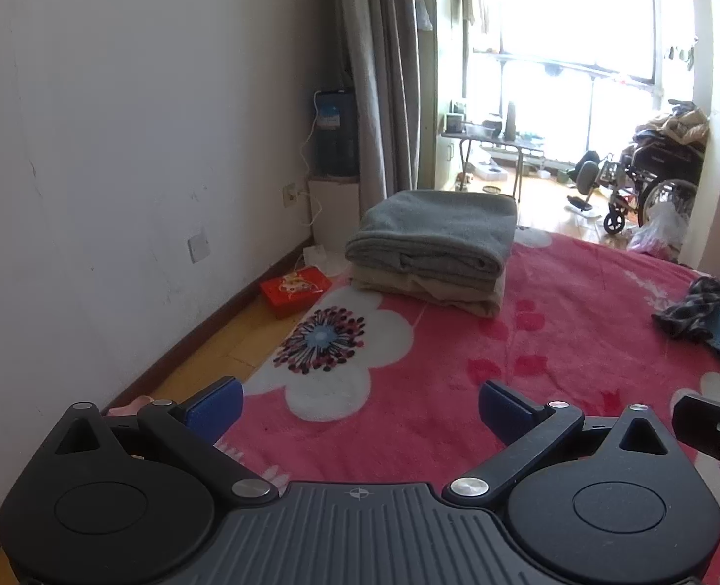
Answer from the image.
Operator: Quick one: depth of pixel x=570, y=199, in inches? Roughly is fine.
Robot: ~81 in
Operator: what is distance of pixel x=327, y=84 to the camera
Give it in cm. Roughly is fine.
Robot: ~140 cm
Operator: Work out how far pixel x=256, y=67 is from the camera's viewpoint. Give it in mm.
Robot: ~1082 mm
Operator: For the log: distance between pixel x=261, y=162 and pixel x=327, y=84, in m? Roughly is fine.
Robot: ~0.49 m
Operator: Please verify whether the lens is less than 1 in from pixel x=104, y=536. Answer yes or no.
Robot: no
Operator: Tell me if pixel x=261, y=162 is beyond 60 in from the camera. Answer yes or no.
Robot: no
